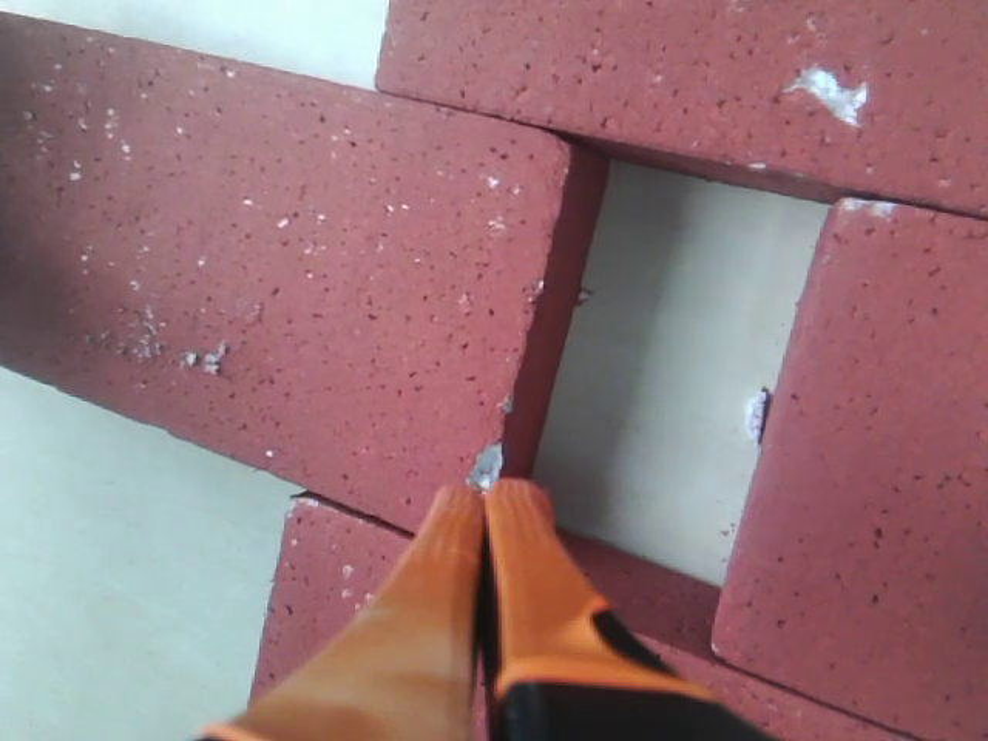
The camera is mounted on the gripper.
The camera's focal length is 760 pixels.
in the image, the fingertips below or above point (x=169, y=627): Above
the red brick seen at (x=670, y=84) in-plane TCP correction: Right by 1.8 inches; up by 2.5 inches
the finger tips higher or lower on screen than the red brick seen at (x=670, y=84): Lower
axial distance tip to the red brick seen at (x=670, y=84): 3.8 inches
